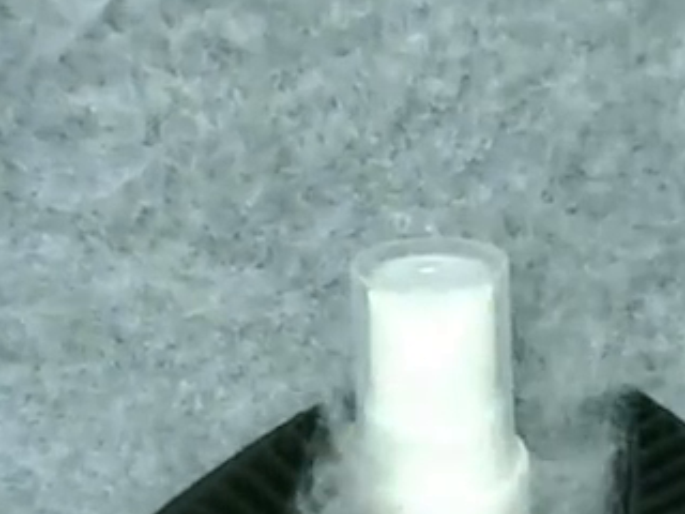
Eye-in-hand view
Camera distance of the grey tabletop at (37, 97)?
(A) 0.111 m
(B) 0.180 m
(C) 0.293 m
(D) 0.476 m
(A)
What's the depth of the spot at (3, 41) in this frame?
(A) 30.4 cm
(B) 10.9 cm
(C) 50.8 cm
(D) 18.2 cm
(B)
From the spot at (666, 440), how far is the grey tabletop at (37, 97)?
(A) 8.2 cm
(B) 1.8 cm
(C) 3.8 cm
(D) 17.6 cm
(A)
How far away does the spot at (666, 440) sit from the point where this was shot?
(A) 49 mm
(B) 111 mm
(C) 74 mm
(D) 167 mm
(B)
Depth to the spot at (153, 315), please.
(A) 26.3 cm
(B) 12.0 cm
(B)
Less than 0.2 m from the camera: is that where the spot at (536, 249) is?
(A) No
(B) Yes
(B)
